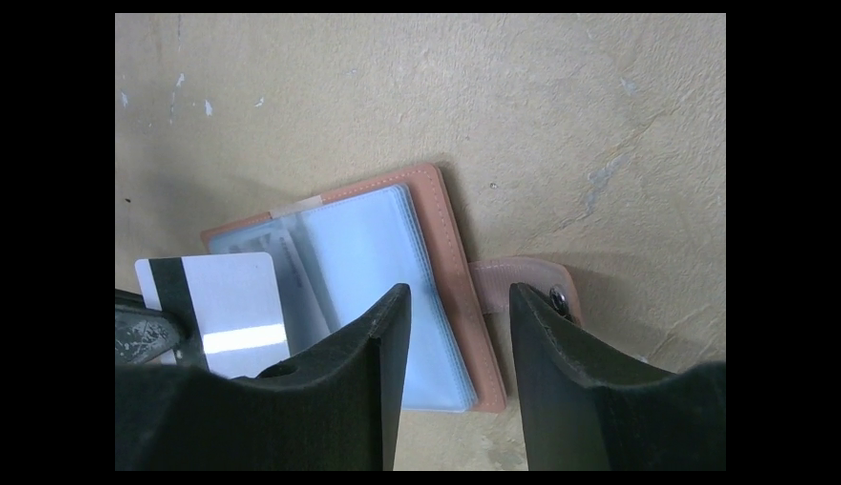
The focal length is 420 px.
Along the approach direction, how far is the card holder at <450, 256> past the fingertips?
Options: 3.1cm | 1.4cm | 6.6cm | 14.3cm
1.4cm
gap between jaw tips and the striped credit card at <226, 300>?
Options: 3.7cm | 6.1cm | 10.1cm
10.1cm
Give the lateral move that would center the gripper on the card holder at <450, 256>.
0.3cm left
